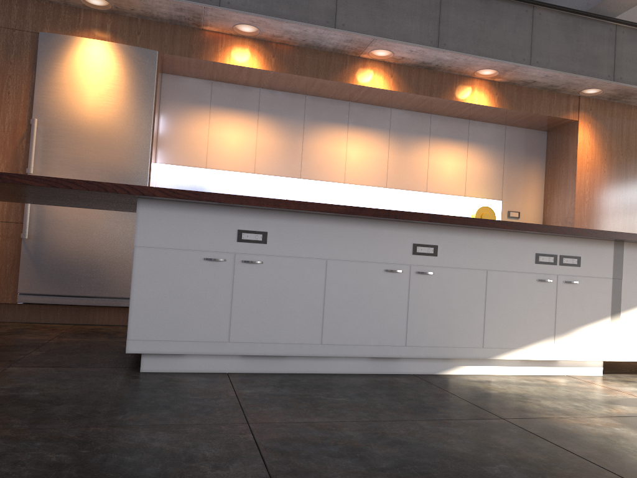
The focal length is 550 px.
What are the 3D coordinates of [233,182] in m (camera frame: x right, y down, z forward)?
(-1.15, -0.73, 5.85)

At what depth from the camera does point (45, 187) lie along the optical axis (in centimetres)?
264

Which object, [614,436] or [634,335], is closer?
[614,436]

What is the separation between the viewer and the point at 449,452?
1.89m

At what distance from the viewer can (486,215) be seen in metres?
6.17

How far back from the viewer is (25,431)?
1832 millimetres

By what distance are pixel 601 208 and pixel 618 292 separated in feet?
9.33

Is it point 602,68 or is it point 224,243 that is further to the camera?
point 602,68

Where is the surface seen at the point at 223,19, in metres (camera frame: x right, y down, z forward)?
(-1.03, -2.01, 4.79)

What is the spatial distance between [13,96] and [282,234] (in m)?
3.08

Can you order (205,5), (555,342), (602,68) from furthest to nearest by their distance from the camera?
(602,68) > (205,5) > (555,342)

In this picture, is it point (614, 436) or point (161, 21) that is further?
point (161, 21)

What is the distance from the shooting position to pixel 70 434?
1.83 meters

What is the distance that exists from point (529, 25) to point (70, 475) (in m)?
5.50

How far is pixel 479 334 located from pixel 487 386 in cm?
39

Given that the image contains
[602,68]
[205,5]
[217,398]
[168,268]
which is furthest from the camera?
[602,68]

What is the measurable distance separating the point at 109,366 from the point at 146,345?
0.31m

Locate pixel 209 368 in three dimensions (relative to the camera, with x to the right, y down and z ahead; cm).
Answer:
(-72, 64, 300)

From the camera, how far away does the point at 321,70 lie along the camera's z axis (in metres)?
5.34

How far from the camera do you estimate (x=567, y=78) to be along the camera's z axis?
18.6 ft

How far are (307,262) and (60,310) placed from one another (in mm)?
2769

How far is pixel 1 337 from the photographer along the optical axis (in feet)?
12.3

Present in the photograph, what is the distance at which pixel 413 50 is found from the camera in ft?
17.0
